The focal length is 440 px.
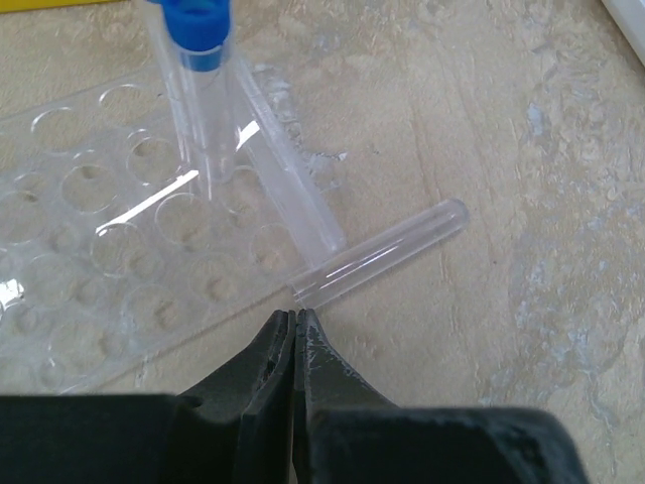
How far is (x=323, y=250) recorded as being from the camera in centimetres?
16.1

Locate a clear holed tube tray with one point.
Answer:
[55,261]

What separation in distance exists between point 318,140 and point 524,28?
120 millimetres

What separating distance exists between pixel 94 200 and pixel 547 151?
0.19 metres

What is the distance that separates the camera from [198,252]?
0.15 meters

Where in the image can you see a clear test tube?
[385,252]

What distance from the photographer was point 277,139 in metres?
0.17

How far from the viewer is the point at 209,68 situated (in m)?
0.09

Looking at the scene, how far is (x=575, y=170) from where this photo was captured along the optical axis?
0.20m

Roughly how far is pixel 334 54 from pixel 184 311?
11.9 centimetres

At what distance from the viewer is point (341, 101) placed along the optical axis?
0.18 meters

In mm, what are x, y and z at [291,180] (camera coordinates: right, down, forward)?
(-12, -23, 164)

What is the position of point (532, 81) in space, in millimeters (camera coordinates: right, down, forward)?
(97, -74, 201)

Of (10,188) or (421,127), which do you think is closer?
(10,188)

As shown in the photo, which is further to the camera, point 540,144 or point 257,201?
point 540,144

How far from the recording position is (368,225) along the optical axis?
0.552ft

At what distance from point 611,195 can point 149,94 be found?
0.661 feet

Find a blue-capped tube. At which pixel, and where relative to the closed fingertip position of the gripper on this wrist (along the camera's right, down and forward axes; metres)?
(200, 71), offset (-0.017, -0.061, -0.058)

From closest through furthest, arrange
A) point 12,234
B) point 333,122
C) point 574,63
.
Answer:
point 12,234, point 333,122, point 574,63

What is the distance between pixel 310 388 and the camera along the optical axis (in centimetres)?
8.0
